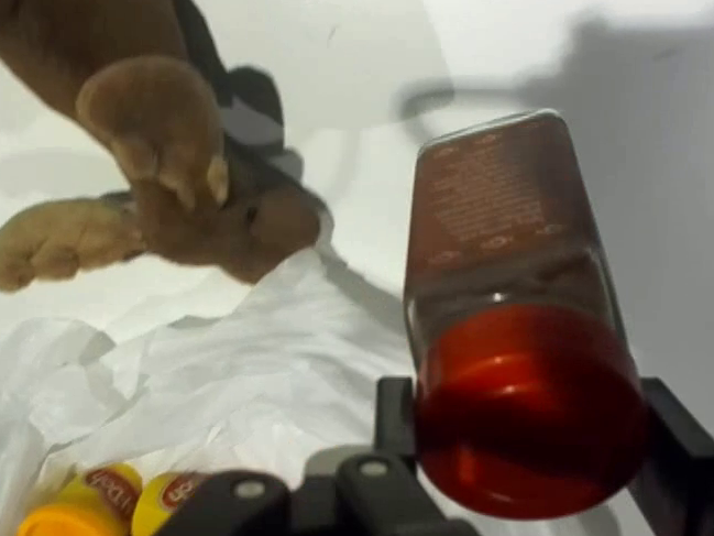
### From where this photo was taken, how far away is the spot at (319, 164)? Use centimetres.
35.2 cm

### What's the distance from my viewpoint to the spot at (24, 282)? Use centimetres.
31.2 cm

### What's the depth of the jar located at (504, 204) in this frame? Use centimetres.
19.4 cm

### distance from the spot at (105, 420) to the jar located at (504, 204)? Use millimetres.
260 mm

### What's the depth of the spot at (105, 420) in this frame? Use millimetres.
383 mm

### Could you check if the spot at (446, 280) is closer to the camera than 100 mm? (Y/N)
N

